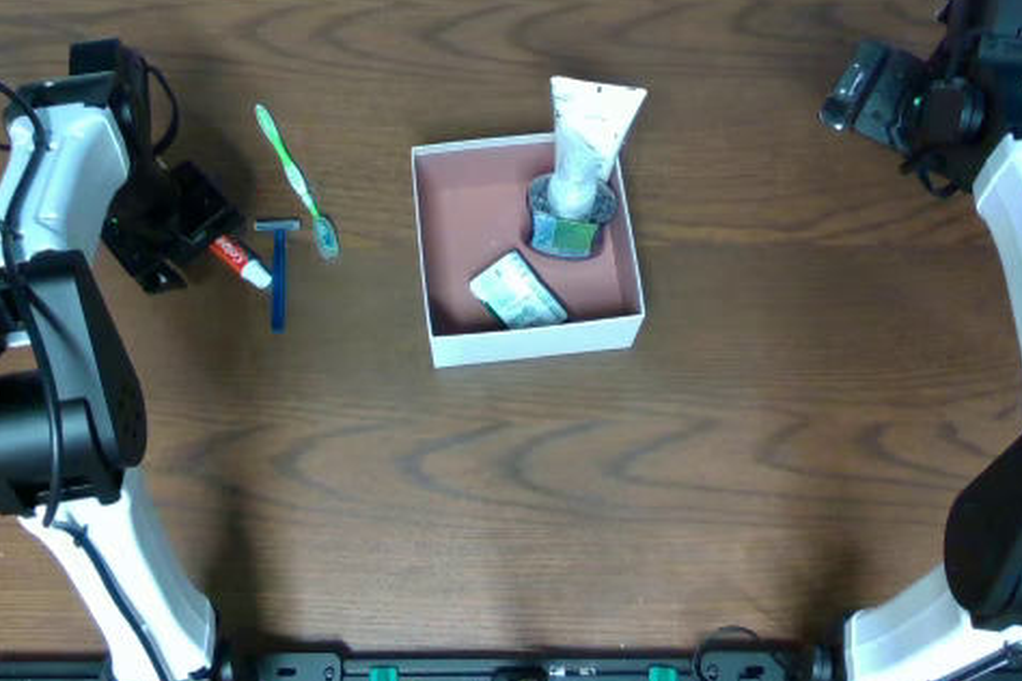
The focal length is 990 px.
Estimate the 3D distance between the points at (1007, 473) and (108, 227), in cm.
69.5
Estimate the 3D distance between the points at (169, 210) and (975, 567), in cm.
61.8
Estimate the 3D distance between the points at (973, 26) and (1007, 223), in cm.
15.7
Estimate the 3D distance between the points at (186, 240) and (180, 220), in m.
0.021
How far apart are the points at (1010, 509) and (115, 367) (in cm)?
45.7
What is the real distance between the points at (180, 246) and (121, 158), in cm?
17.9
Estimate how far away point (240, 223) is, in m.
0.860
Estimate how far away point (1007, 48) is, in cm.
59.8
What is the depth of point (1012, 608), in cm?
47.1
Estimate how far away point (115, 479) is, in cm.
54.7
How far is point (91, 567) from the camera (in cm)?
58.3
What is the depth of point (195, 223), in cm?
83.4
